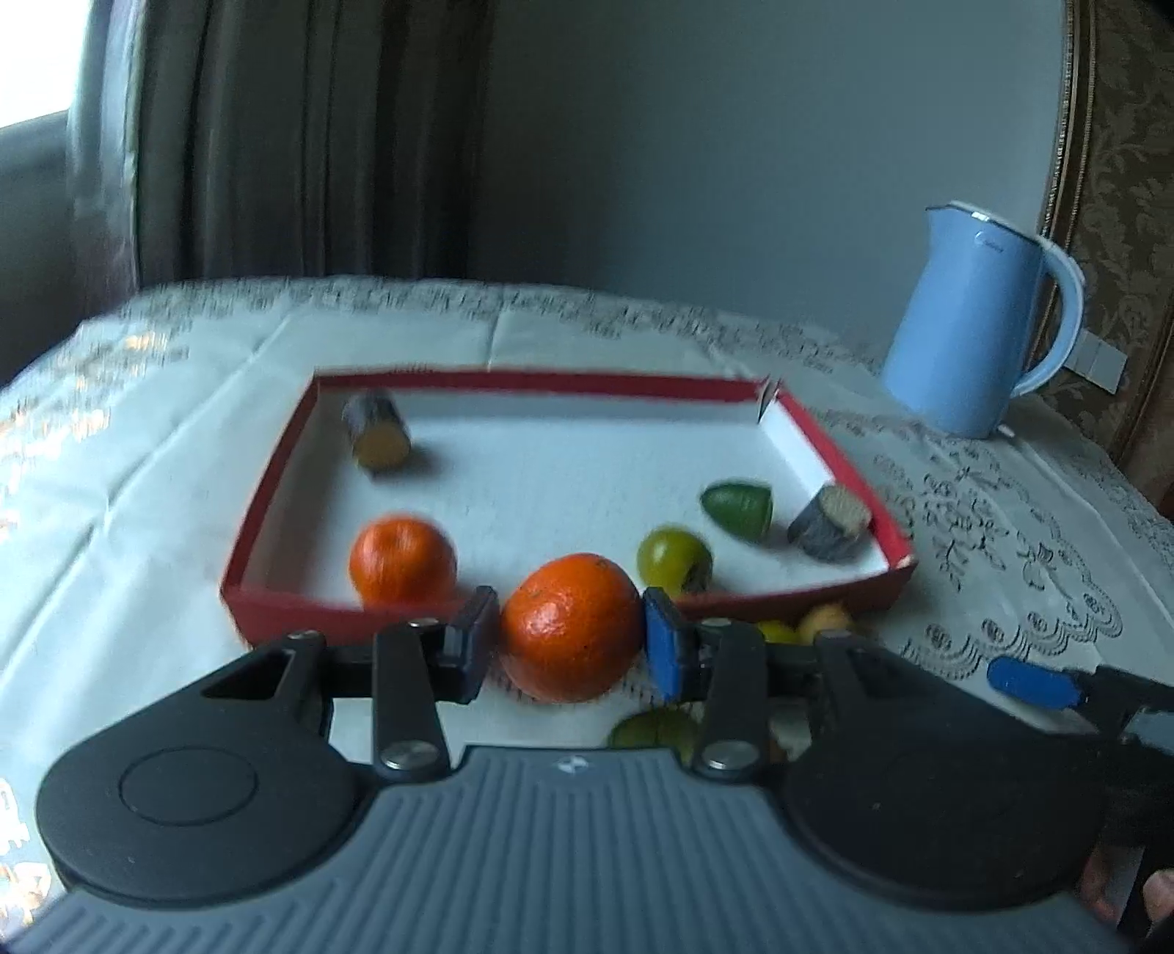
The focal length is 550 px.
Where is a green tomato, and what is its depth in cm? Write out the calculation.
Location: (672, 555)
Opposite edges: (636, 562), (712, 562)
Span in the image = 712 − 636 = 76 px
Physical span ≈ 3.3 cm
Distance = focal length × physical span ÷ span in the image = 550 × 3.3 ÷ 76 = 23.9 cm
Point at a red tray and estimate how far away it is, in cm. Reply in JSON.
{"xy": [267, 482], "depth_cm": 22.8}
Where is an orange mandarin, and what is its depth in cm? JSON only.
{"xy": [570, 628], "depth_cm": 12.9}
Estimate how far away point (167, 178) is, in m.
0.50
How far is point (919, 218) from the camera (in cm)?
85.5
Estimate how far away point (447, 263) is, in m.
1.25
